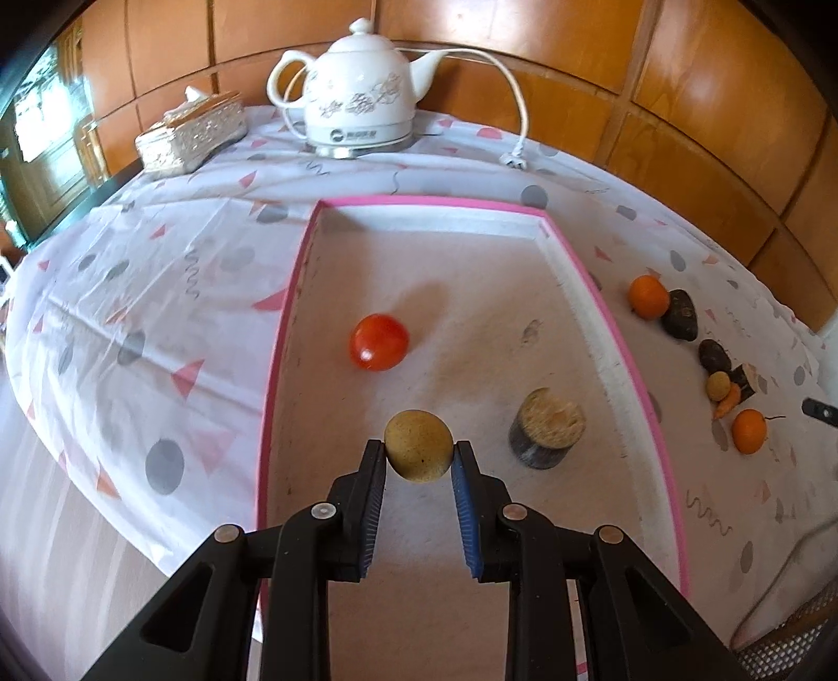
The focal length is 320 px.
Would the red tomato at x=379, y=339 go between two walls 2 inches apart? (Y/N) Y.
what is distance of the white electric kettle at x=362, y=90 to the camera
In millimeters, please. Roughly 266 millimeters.
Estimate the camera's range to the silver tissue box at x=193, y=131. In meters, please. Roughly 0.294 meters.
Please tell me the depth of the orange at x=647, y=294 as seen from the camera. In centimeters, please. Roughly 21.2 centimeters.
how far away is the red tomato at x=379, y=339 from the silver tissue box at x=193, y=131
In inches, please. Roughly 18.9 inches.
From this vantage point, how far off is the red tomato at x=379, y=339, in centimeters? Roughly 15.5 centimeters.
